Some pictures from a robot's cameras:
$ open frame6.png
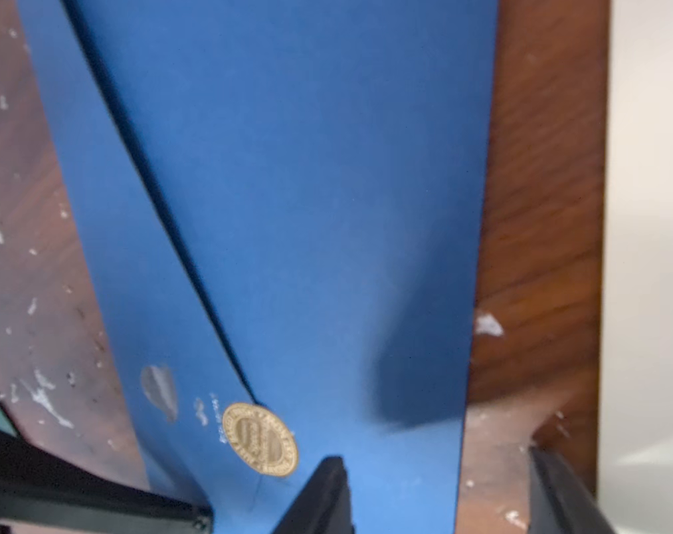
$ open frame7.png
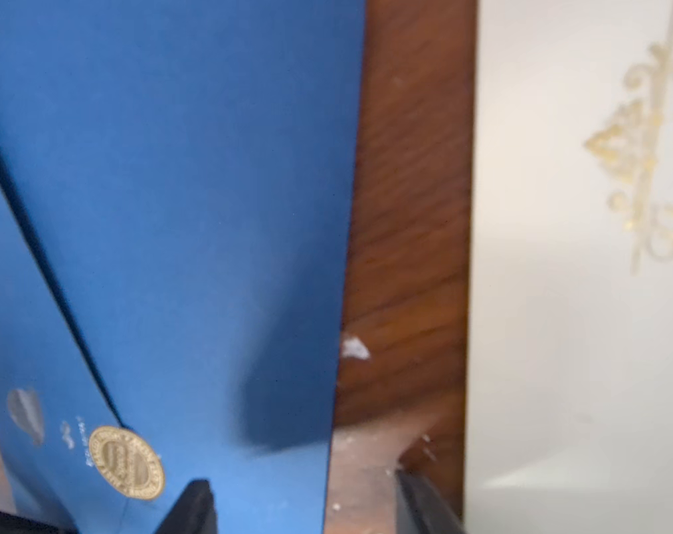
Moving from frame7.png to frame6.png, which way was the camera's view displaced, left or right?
left

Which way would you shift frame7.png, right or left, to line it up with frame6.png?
right

